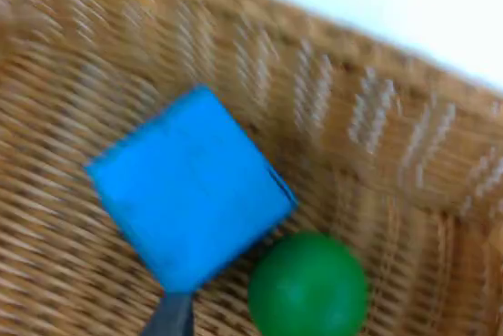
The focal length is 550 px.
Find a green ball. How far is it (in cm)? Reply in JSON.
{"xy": [307, 289], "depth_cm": 20.9}
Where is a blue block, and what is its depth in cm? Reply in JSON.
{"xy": [191, 191], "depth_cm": 19.9}
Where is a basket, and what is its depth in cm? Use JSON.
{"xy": [59, 45], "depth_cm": 27.2}
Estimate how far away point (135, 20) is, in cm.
23.7
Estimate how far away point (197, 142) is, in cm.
20.4
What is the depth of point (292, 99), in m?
0.24
